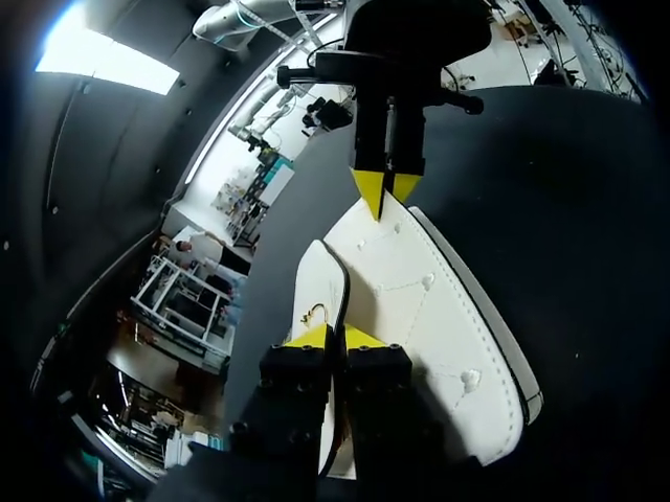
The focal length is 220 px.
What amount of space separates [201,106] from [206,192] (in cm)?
248.0

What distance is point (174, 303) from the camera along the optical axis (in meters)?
2.884

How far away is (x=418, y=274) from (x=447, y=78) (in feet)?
10.047

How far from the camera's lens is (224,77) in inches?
153.40

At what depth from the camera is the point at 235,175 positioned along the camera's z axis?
17.413 feet

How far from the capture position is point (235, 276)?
424.3 centimetres

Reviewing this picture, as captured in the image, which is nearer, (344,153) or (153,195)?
(344,153)

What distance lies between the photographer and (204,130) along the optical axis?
445.9 centimetres

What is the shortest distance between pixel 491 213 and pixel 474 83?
2.669 metres

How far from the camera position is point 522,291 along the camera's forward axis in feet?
0.287

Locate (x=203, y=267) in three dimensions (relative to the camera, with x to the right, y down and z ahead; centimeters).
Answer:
(-274.0, 38.5, 404.4)

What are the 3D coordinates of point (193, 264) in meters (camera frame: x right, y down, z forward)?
(-2.954, 0.319, 3.941)

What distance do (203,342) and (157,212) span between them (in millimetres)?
4363

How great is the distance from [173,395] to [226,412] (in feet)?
16.578

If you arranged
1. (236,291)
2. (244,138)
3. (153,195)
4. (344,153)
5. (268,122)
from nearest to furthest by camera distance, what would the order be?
(344,153)
(244,138)
(268,122)
(236,291)
(153,195)

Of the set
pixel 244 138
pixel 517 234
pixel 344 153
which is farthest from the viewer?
pixel 244 138

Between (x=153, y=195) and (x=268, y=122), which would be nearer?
(x=268, y=122)

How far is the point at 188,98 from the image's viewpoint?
356.5 cm

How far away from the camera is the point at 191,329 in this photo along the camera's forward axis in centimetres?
271.1

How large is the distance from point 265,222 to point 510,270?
1239mm

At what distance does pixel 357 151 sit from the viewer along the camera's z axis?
0.438ft

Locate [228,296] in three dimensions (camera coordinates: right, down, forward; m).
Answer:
(-2.009, 0.904, 3.793)

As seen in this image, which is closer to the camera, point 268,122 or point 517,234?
point 517,234
